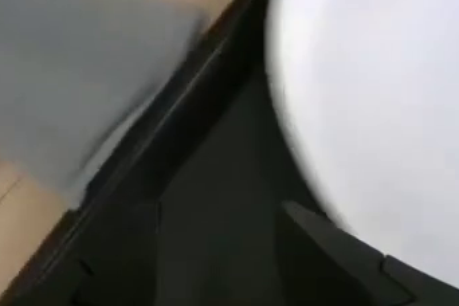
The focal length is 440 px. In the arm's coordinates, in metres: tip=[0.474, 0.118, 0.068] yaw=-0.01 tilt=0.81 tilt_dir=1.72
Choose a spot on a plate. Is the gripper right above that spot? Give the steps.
Plate: at (455, 86)
Where the gripper would land: (239, 272)
Error right in the image ≈ 0.096 m
Error up in the image ≈ 0.073 m
Image right, in the arm's axes = (cos(yaw), sin(yaw)) = (cos(-0.01), sin(-0.01)) = (1.000, -0.010)
Image up, in the arm's axes = (-sin(yaw), cos(yaw)) = (0.010, 1.000)
Move = error right * image right + error up * image up = 0.096 * (1.000, -0.010) + 0.073 * (0.010, 1.000) = (0.097, 0.072) m
Goal = tip + move = (0.474, 0.118) + (0.097, 0.072) = (0.571, 0.190) m
Length of the move = sqrt(0.097^2 + 0.072^2) = 0.121 m
Lined up (within 0.02 m)? 0.121 >= 0.02, so no
